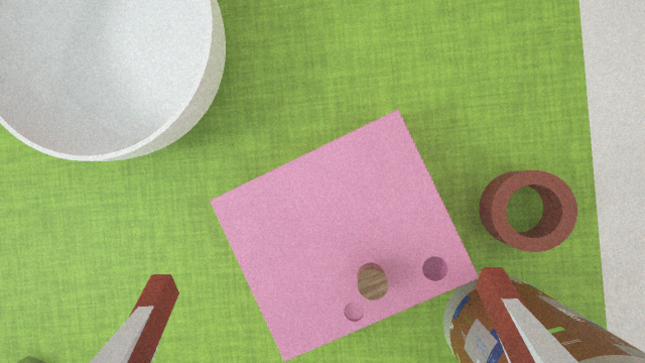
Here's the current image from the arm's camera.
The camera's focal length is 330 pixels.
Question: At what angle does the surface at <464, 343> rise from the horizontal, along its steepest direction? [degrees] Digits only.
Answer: 90

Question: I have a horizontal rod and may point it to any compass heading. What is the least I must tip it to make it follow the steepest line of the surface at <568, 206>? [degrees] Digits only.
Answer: 0

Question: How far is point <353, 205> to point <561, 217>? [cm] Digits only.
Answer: 12

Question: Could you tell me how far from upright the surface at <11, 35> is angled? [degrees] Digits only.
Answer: 12

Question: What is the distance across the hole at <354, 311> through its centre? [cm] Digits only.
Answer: 1

